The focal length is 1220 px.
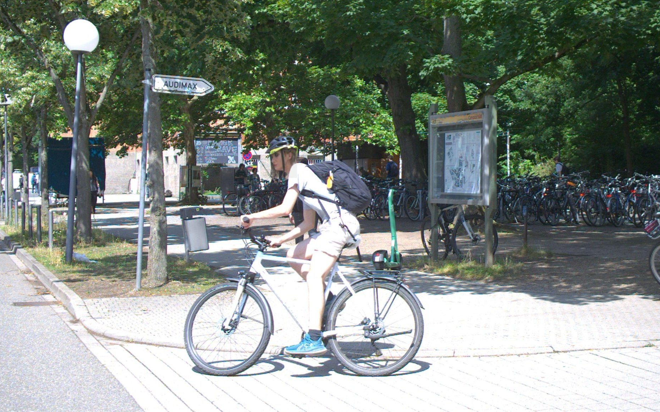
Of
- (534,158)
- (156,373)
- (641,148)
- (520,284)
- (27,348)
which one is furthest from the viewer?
(534,158)

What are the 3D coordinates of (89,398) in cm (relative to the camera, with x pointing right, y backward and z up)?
(-167, -843, -132)

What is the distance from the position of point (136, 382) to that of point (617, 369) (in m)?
3.53

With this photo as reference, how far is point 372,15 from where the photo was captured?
23190 millimetres

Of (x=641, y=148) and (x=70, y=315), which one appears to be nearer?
(x=70, y=315)

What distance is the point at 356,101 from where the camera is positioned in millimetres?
52180

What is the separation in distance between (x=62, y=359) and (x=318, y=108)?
136 feet

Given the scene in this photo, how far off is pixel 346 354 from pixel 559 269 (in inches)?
301

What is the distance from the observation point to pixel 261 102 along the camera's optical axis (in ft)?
155

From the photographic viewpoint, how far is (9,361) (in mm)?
10015

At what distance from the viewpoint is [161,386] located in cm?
898

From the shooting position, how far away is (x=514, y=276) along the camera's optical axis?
1515 centimetres

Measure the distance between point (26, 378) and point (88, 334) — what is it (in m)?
2.74

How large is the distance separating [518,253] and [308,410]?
1130cm

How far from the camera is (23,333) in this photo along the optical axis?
1199cm

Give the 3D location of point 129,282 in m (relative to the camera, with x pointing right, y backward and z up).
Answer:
(-2.62, -15.93, -0.99)

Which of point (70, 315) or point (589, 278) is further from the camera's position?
point (589, 278)

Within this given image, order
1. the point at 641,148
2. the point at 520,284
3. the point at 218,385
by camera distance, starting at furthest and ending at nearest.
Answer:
1. the point at 641,148
2. the point at 520,284
3. the point at 218,385

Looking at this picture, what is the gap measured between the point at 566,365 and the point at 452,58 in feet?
47.2

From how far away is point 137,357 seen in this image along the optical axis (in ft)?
33.8

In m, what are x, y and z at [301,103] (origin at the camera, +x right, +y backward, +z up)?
(-1.22, -51.61, 4.32)

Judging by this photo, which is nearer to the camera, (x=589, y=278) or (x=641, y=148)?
(x=589, y=278)

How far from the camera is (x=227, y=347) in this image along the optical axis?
919 cm
